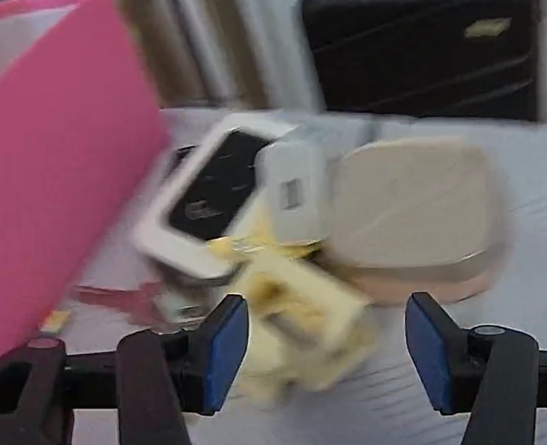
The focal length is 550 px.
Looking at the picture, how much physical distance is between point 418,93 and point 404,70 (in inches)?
1.73

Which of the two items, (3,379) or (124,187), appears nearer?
(3,379)

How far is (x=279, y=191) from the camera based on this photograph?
0.759 feet

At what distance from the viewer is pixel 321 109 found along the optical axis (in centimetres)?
87.7

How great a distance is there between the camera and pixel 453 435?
179 millimetres

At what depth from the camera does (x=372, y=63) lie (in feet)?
2.601

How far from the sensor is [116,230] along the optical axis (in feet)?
0.998

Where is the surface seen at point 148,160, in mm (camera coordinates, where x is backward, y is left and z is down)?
(-334, 77, -37)

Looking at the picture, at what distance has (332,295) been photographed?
200 mm

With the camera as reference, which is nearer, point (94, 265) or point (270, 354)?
point (270, 354)

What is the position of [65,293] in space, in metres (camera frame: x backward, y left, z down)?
(-0.281, 0.111, 0.039)

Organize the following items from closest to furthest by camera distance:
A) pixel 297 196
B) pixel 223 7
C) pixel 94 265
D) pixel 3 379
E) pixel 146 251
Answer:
1. pixel 3 379
2. pixel 297 196
3. pixel 146 251
4. pixel 94 265
5. pixel 223 7

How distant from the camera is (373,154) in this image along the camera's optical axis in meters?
0.250

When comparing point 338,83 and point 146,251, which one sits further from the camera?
point 338,83

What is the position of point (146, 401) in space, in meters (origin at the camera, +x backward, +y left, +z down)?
(-0.075, 0.018, 0.025)

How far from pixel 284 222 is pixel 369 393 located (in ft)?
0.258

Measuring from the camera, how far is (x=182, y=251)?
10.20 inches

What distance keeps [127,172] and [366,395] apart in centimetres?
19.2

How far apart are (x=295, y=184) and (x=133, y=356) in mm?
150

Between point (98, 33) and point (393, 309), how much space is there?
208mm

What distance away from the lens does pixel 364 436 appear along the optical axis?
7.46 inches

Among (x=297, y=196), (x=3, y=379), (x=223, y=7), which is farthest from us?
(x=223, y=7)

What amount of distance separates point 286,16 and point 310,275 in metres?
0.968
